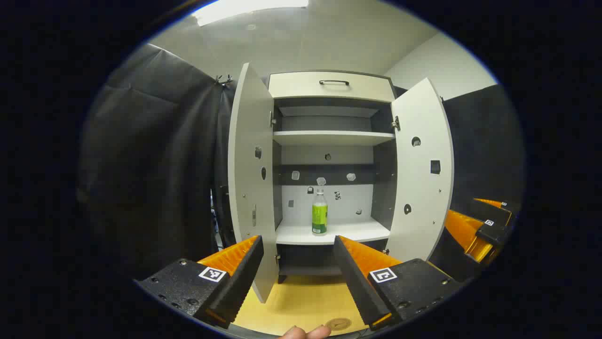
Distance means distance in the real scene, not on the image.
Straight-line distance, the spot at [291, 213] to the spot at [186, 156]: 63.9cm.
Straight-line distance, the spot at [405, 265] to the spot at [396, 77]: 259.9cm.
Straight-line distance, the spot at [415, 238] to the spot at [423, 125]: 36.9cm.
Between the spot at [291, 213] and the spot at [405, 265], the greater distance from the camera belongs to the spot at [291, 213].
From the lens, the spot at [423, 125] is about 29.7cm away.
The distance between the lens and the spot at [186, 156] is 58.2cm.
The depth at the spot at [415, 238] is 30.3cm.
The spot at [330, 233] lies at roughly 56.3cm from the camera.
